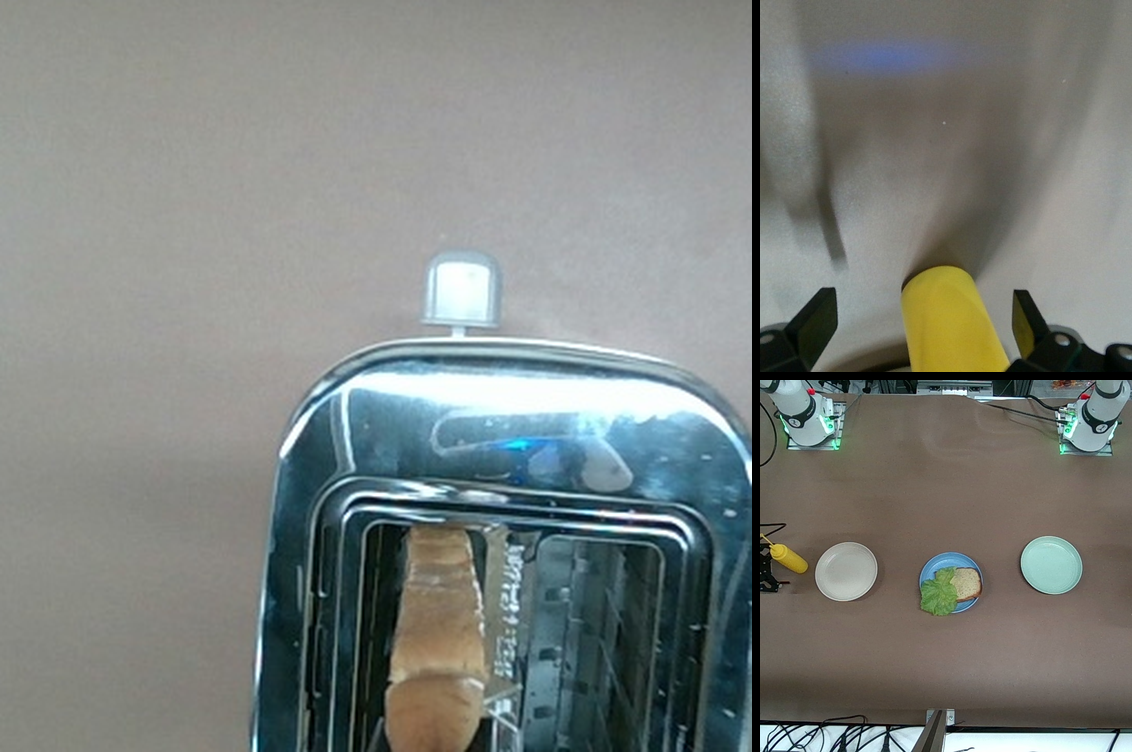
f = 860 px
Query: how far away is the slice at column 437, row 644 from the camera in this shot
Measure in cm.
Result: 16.3
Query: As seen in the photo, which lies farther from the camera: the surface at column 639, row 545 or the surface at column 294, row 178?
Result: surface at column 294, row 178
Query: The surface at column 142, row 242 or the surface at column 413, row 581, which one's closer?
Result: surface at column 413, row 581
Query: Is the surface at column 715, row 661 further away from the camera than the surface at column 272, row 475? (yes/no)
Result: no
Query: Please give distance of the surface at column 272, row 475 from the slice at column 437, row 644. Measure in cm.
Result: 29.7
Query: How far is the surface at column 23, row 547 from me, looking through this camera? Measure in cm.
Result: 47.6
